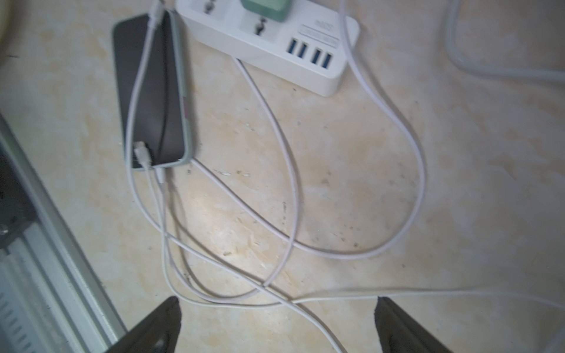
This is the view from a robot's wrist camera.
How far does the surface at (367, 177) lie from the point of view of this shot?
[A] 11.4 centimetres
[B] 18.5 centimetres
B
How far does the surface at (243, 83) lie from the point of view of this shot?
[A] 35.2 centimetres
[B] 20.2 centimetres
B
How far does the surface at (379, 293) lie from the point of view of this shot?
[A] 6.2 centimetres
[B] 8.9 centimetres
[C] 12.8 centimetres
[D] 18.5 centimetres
D
